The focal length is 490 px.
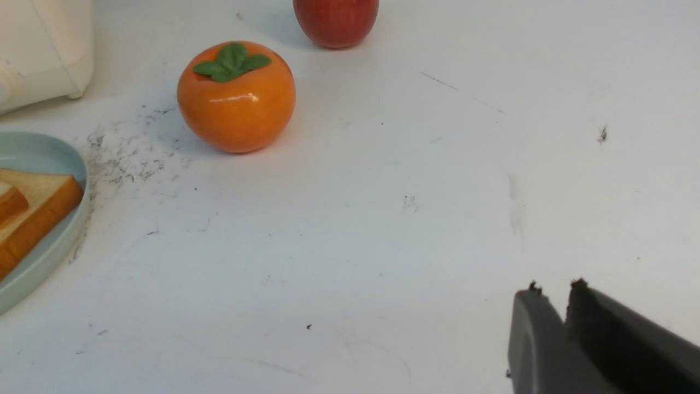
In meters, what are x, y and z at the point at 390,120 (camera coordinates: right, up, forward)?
(0.023, 0.067, 0.386)

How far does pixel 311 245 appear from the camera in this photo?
0.30m

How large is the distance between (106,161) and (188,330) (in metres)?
0.18

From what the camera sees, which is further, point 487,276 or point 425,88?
point 425,88

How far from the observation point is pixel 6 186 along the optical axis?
29.4 cm

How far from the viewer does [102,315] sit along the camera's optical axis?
10.64 inches

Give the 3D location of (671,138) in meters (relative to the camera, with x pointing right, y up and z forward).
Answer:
(0.216, 0.047, 0.346)

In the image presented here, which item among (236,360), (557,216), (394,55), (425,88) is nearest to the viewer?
(236,360)

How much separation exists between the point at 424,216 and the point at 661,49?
0.30 meters

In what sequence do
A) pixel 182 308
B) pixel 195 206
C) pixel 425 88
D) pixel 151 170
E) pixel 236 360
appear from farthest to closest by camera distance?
pixel 425 88 > pixel 151 170 > pixel 195 206 > pixel 182 308 > pixel 236 360

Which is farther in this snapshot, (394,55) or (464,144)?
(394,55)

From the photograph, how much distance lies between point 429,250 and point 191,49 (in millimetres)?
350

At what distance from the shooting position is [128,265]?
296 millimetres

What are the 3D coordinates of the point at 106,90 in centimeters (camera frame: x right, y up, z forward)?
(-23.0, 10.5, 45.2)

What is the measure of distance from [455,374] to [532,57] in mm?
318

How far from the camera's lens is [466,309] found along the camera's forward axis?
256 millimetres

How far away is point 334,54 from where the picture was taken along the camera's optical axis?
473mm

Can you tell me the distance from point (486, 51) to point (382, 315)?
0.982 ft

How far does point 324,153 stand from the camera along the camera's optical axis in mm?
362

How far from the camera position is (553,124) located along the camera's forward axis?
1.207 ft

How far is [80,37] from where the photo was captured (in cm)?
40.9

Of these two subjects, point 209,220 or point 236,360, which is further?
point 209,220

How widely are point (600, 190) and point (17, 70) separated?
43.0cm
